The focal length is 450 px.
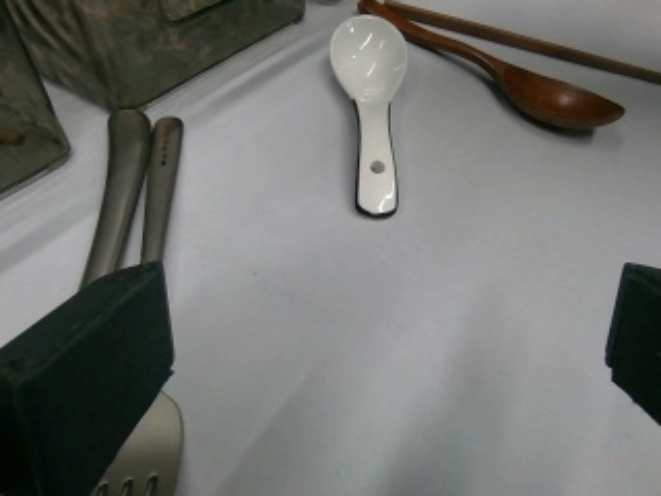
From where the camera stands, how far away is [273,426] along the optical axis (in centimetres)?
12.8

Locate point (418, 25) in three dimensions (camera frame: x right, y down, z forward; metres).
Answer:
(0.056, -0.142, 0.283)

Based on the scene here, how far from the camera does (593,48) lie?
297 millimetres

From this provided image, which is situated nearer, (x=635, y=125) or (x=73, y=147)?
(x=73, y=147)

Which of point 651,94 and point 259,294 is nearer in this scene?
point 259,294

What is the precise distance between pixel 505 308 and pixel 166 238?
127 millimetres

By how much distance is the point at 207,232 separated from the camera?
0.566 feet

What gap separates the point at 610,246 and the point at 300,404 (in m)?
0.142

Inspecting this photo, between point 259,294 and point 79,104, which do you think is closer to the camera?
point 259,294

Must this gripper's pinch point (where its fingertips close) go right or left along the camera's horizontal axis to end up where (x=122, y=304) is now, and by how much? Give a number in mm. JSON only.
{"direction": "left", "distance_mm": 46}

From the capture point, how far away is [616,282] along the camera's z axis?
0.170 metres

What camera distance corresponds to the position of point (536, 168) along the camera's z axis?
211 millimetres

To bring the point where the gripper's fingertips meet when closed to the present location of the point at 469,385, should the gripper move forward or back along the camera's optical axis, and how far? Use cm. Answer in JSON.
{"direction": "forward", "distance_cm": 2.7}

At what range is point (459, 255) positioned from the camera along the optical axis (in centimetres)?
17.3

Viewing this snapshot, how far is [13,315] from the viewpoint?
14.6cm

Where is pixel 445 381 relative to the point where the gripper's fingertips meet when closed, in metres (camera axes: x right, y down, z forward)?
(0.022, 0.035, 0.027)

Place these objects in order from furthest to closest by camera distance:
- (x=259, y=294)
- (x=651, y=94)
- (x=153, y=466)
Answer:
(x=651, y=94) > (x=259, y=294) > (x=153, y=466)

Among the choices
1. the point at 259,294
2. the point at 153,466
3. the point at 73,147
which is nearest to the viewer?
the point at 153,466

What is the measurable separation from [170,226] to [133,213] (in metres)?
0.015

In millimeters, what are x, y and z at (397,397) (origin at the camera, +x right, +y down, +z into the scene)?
(21, 46, 136)

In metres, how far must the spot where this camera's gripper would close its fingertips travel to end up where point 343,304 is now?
0.045

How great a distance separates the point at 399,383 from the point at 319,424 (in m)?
0.028

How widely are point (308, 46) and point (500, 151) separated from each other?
0.133 m

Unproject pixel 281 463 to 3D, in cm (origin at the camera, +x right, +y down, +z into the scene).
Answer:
(-1.3, 5.9, 12.2)

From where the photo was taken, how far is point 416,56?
27.3 cm

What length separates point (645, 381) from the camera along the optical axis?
0.244 ft
